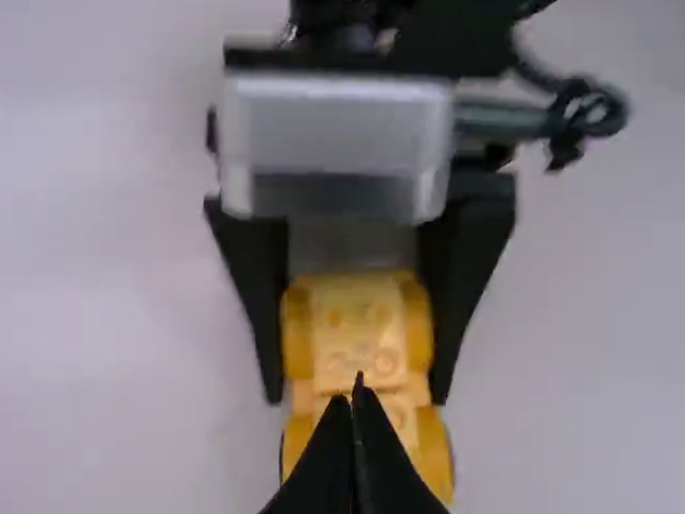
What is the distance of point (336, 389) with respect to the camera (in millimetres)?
142

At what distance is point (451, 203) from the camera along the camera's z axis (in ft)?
0.47

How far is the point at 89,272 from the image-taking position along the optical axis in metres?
0.20

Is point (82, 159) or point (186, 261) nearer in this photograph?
point (186, 261)

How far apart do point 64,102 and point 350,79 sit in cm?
24.1

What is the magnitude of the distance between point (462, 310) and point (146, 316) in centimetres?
14.0

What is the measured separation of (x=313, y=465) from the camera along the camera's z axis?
2.45 inches

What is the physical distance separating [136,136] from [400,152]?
0.674ft

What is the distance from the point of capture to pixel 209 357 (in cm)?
18.6

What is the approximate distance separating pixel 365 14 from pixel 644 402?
0.622 ft

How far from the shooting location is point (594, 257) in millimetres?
200

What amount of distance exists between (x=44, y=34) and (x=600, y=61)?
0.34m

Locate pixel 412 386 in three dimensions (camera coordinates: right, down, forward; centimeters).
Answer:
(2.4, 4.5, 14.5)

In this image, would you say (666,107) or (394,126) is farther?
(666,107)

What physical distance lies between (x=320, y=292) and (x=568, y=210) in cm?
14.1

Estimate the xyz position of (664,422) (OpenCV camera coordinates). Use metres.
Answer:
(0.134, 0.069, 0.171)

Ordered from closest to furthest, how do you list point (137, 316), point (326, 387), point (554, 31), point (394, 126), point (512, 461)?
point (394, 126)
point (326, 387)
point (512, 461)
point (137, 316)
point (554, 31)

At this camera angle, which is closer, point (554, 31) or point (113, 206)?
point (113, 206)

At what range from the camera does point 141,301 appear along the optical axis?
0.645 feet

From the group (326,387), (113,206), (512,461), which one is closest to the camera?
(326,387)

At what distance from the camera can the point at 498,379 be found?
0.18 metres

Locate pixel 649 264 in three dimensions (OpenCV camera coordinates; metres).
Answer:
(0.148, 0.004, 0.198)

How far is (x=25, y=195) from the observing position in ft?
0.72
